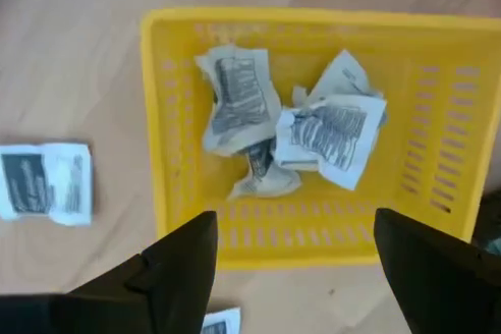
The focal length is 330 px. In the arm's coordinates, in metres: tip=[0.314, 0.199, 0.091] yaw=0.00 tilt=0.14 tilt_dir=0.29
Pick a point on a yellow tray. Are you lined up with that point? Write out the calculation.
Yellow tray: pixel (463, 110)
Where the gripper would land: (264, 156)
Error right in the picture ~ 0.093 m
Error up in the picture ~ 0.028 m
Picture right, in the arm's axes = (cos(yaw), sin(yaw)) = (cos(0.00), sin(0.00)) = (1.000, 0.000)
Picture up, in the arm's axes = (-sin(yaw), cos(yaw)) = (0.000, 1.000)
Move = error right * picture right + error up * picture up = 0.093 * (1.000, 0.000) + 0.028 * (0.000, 1.000) = (0.093, 0.028) m
Goal = tip + move = (0.314, 0.199) + (0.093, 0.028) = (0.407, 0.227) m
Length of the move = sqrt(0.093**2 + 0.028**2) = 0.097 m
Lined up (within 0.02 m)? 0.097 >= 0.02, so no
